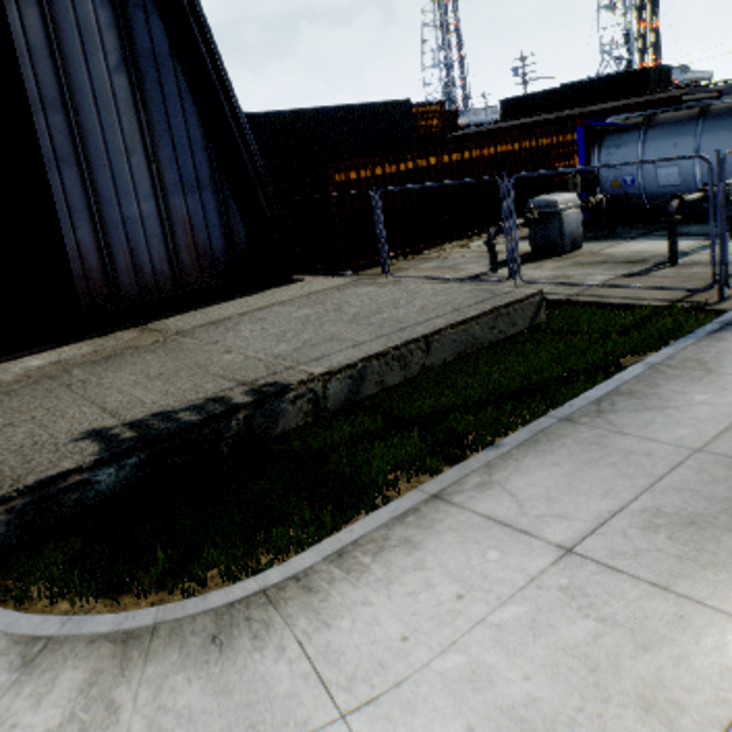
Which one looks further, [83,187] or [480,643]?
[83,187]

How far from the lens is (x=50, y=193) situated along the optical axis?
36.6ft

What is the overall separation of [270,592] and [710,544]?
2.98 meters

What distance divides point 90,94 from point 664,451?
10932 millimetres

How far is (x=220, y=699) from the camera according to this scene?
12.6 ft

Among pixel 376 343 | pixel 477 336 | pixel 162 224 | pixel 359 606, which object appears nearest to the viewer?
pixel 359 606

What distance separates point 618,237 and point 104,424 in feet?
45.6

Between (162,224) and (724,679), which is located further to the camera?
(162,224)

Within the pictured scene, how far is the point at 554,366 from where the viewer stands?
844 centimetres

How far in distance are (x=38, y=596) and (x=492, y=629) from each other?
360 centimetres

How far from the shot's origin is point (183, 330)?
1131cm

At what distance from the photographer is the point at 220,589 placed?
191 inches

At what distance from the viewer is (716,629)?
3.83m

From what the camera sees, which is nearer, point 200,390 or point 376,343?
point 200,390

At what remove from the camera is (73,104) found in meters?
11.3

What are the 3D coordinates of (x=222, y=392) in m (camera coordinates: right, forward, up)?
(-1.65, 7.62, -0.29)

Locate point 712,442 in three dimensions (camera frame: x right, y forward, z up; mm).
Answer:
(2987, 5866, -641)

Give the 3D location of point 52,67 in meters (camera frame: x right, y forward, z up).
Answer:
(-5.42, 11.03, 5.18)

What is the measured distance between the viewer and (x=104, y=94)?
11633mm

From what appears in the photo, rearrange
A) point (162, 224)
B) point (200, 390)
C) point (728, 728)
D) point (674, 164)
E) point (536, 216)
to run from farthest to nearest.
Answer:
point (674, 164), point (536, 216), point (162, 224), point (200, 390), point (728, 728)

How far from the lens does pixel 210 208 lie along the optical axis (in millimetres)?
13253

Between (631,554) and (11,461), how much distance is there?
18.4ft

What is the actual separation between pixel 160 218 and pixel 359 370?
6624 mm
